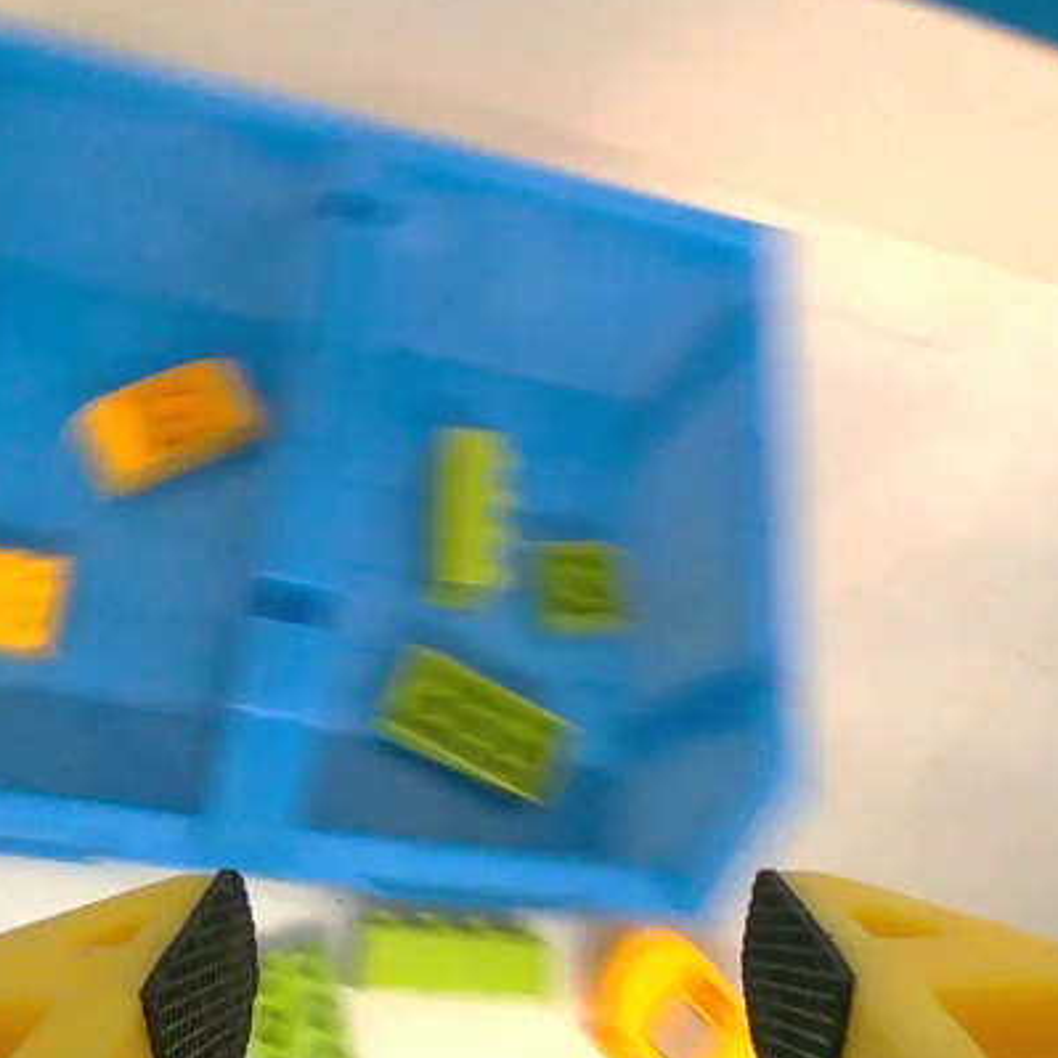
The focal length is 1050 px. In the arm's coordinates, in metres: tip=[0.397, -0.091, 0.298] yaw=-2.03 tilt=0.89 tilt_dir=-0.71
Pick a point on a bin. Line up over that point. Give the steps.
Bin: at (6, 802)
Where the gripper would land: (251, 969)
Offset right in the image ~ -0.076 m
Offset up in the image ~ 0.044 m
Image right, in the arm's axes = (cos(yaw), sin(yaw)) = (cos(-2.03), sin(-2.03)) = (-0.443, -0.896)
Image up, in the arm's axes = (-sin(yaw), cos(yaw)) = (0.896, -0.443)
Move = offset right * image right + offset up * image up = -0.076 * (-0.443, -0.896) + 0.044 * (0.896, -0.443) = (0.073, 0.049) m
New position = tip + move = (0.397, -0.091) + (0.073, 0.049) = (0.470, -0.042) m
Distance to move = sqrt(0.073**2 + 0.049**2) = 0.088 m
Lined up before the move (within 0.02 m)? 0.088 >= 0.02, so no
